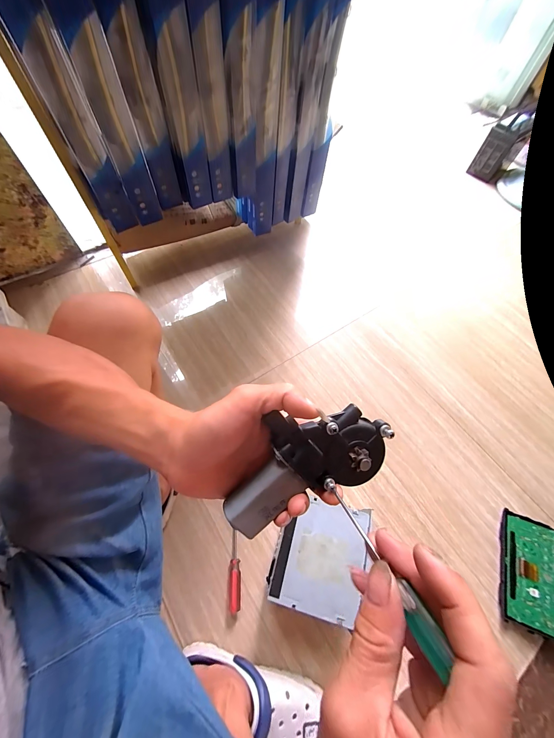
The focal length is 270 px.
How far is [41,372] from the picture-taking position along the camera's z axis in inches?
9.36

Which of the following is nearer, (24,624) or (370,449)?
(370,449)

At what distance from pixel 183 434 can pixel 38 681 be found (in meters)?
0.283

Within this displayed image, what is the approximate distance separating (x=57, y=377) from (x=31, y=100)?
535 mm

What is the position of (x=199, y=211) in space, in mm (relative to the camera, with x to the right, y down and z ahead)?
(-241, -493, 852)

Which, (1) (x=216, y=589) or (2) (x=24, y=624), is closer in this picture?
(2) (x=24, y=624)

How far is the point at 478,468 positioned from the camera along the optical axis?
66.3 centimetres

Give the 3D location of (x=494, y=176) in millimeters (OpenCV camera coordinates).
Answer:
(979, -867, 1229)

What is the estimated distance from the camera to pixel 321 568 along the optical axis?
47.6cm

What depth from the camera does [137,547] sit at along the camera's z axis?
36.5cm

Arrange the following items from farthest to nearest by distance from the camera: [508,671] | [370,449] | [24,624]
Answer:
[24,624] → [370,449] → [508,671]

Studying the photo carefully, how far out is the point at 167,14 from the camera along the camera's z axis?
0.398m

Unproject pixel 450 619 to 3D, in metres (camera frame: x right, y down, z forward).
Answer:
(0.075, 0.109, 0.119)

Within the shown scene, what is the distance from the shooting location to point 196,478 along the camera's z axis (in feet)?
0.678

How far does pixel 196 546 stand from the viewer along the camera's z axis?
572 mm

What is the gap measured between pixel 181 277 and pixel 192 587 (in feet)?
2.734

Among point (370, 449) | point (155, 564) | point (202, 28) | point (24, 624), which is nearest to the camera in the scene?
point (370, 449)

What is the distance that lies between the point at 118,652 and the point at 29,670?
86 millimetres

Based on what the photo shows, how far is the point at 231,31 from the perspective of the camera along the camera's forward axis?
17.84 inches

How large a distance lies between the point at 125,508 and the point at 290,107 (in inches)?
33.54

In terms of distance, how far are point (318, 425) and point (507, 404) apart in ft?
2.540

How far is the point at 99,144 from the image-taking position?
49.6cm

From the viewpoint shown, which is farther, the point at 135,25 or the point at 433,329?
the point at 433,329
